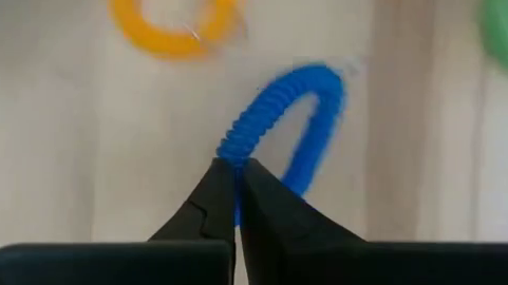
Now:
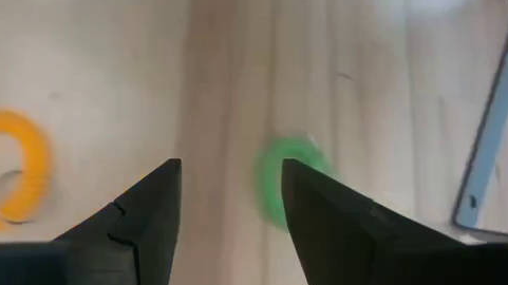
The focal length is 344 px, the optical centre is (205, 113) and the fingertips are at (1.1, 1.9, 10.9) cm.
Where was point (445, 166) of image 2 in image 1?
out of view
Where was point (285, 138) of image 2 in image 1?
out of view
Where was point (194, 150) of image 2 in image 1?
out of view
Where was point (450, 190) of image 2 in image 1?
out of view
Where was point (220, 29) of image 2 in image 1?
out of view
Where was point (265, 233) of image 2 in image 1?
[482, 78]
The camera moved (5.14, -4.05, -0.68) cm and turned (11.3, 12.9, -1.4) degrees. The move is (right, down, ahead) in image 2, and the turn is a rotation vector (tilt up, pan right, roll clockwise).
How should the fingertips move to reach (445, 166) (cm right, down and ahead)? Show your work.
Match in image 1: out of view, so can't triangulate
Depth by eye ≈ 20.7 cm
Right of the camera ≈ 14.6 cm
Down from the camera ≈ 3.2 cm
Offset = (right, down, depth) - fingertips = (14.6, 3.2, 20.7) - (1.1, 1.9, 10.9) = (13.5, 1.3, 9.8) cm
Between the fingers? no
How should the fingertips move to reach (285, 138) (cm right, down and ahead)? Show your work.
Match in image 1: out of view, so can't triangulate
Depth by eye ≈ 18.3 cm
Right of the camera = (x - centre x) × depth / focal length = (285 - 205) × 18.3 / 344 = 4.3 cm
Down from the camera = (y - centre y) × depth / focal length = (138 - 113) × 18.3 / 344 = 1.3 cm
Offset = (right, down, depth) - fingertips = (4.3, 1.3, 18.3) - (1.1, 1.9, 10.9) = (3.2, -0.6, 7.4) cm
Between the fingers? no
